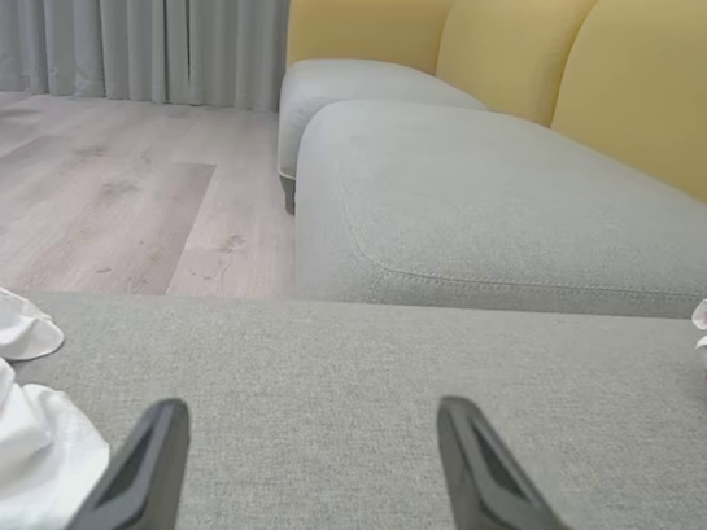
shallower of pixel <132, 162> and pixel <616, 211>: pixel <616, 211>
camera-to-pixel <430, 279> distance (centimetres): 60.4
more distant: pixel <406, 529> or pixel <132, 175>: pixel <132, 175>
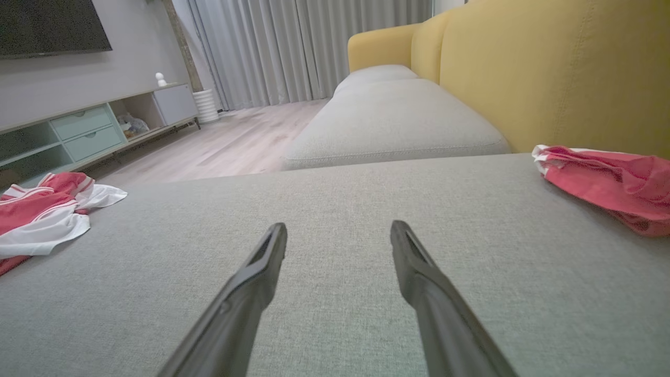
shallower of pixel <187, 132> and the yellow backrest near <586, 84>: yellow backrest near <586, 84>
camera-to-pixel <298, 121> distance (centimetres): 249.3
more distant: pixel <534, 281> or pixel <427, 85>: pixel <427, 85>
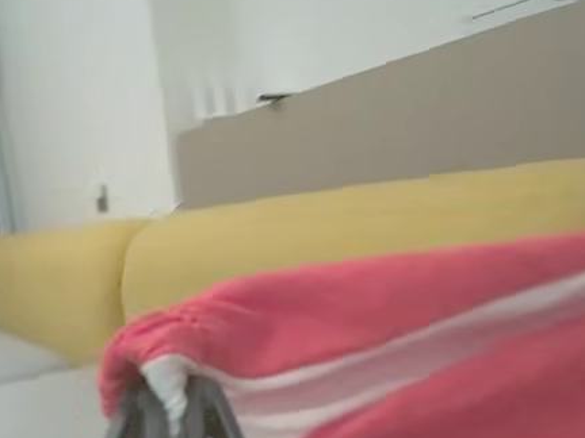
shallower of pixel <309, 175> and pixel <488, 219>: pixel <488, 219>
camera-to-pixel <374, 52> distance (centimetres): 164.0
more distant: pixel <2, 419> or pixel <386, 33>: pixel <386, 33>
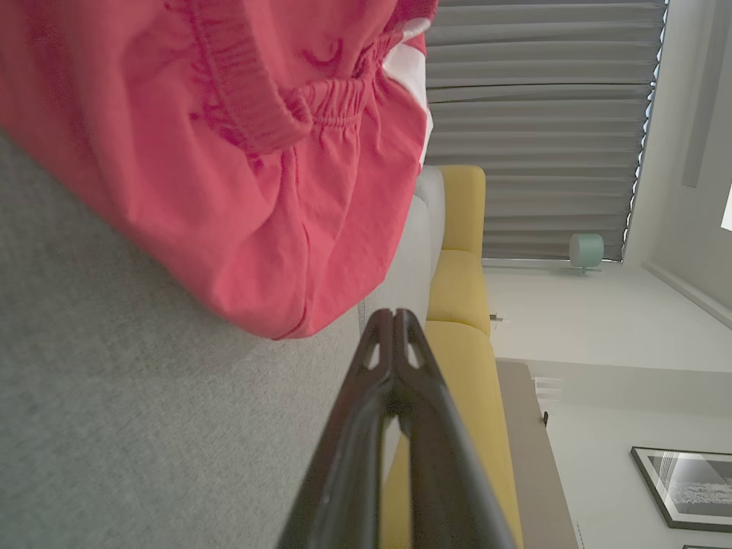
shallower of the red garment near <229, 152> and pixel <467, 392>: red garment near <229, 152>
camera-to-pixel <425, 216> distance (centimetres): 145.0
more distant: pixel <211, 441> or pixel <583, 383>: pixel <583, 383>
